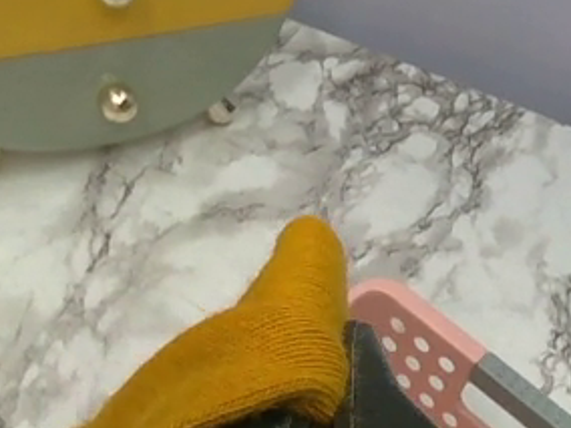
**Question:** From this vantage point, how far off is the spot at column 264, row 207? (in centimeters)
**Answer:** 50.4

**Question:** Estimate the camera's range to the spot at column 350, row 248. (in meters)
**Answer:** 0.489

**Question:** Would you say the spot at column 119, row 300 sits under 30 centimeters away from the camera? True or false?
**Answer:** False.

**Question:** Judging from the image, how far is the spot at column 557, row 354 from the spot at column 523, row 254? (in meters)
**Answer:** 0.077

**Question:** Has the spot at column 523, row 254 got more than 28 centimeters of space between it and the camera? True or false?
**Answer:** True.

